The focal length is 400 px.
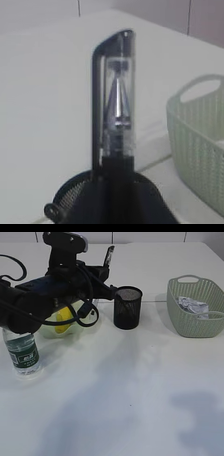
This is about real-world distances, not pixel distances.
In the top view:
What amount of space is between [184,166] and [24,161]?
0.202 metres

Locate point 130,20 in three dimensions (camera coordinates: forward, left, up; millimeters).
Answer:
(998, -46, 231)

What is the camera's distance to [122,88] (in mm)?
115

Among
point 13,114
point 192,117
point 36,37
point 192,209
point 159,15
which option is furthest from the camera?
point 159,15

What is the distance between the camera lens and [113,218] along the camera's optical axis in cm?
11.2

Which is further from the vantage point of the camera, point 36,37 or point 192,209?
point 36,37

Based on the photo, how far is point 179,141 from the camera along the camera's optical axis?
43.0cm

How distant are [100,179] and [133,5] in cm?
105.7

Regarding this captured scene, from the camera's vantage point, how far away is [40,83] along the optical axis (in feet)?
2.304

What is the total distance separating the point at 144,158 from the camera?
507 mm

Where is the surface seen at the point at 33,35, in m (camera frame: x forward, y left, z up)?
(0.920, 0.183, 0.177)

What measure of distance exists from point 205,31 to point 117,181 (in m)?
1.290

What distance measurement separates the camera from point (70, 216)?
96 millimetres

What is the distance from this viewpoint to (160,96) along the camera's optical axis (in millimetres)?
650

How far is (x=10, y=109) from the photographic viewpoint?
24.64 inches

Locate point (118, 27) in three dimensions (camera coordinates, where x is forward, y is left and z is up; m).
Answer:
(0.946, -0.016, 0.200)

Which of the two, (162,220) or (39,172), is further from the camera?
(39,172)

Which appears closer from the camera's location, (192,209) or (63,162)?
(192,209)

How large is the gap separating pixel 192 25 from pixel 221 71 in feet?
1.990

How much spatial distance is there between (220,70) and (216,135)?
237 millimetres

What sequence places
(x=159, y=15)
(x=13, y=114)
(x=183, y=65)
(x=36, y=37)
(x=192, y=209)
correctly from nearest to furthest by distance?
(x=192, y=209) < (x=13, y=114) < (x=183, y=65) < (x=36, y=37) < (x=159, y=15)

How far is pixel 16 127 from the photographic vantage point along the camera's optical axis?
57.9 cm

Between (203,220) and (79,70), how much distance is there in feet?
1.355
